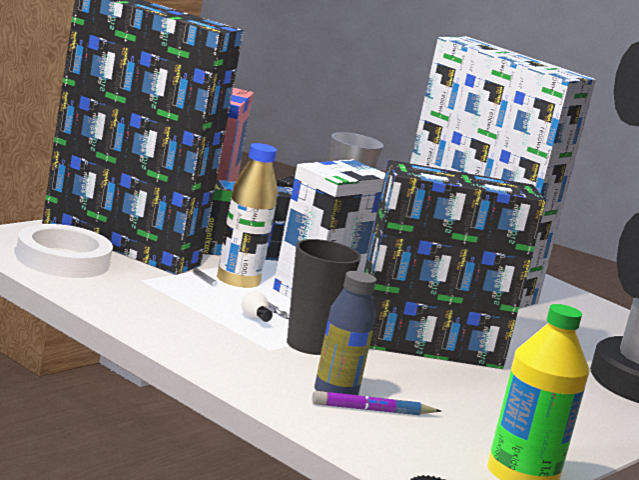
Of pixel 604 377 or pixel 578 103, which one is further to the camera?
pixel 578 103

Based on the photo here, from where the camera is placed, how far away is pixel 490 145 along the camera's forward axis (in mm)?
1822

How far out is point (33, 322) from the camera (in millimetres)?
3265

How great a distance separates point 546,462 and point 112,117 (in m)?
0.666

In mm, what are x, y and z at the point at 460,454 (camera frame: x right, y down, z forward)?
(134, 203, 1411)

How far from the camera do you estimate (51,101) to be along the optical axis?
10.313 feet

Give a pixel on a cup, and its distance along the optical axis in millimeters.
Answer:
[317, 290], 1543 millimeters

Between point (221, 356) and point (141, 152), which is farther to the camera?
point (141, 152)

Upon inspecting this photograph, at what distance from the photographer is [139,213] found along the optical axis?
1724 millimetres

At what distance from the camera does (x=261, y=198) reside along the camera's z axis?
1689 millimetres

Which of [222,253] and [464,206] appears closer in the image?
[464,206]

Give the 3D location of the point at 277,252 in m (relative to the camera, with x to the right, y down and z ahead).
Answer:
(-0.052, 0.015, 1.831)

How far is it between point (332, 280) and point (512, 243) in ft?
0.666

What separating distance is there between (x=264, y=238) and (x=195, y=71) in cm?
20.8

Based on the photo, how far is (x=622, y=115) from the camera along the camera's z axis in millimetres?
1675

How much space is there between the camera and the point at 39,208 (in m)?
3.208

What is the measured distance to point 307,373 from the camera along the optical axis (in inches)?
59.95

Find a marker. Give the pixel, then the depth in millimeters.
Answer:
(370,403), 1459 millimeters

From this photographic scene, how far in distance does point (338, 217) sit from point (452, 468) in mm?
390
